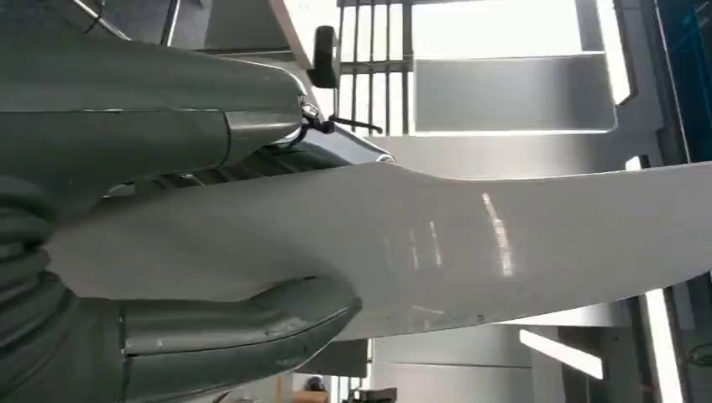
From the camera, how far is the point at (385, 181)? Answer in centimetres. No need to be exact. Depth: 12 cm.
